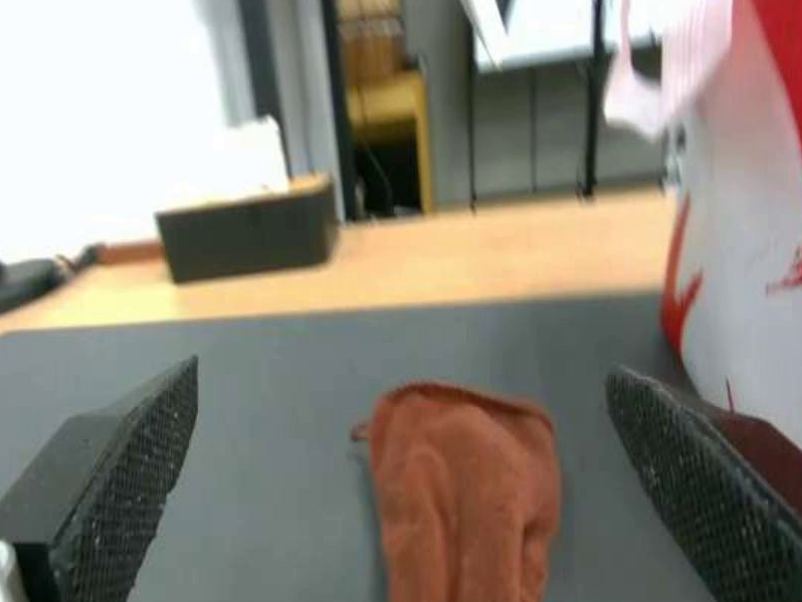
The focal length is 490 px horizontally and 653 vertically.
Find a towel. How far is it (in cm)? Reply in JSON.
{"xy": [468, 512], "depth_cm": 22.8}
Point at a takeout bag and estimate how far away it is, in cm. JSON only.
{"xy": [760, 240], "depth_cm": 21.5}
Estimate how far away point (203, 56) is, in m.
0.86
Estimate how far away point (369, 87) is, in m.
2.08
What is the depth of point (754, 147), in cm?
21.5
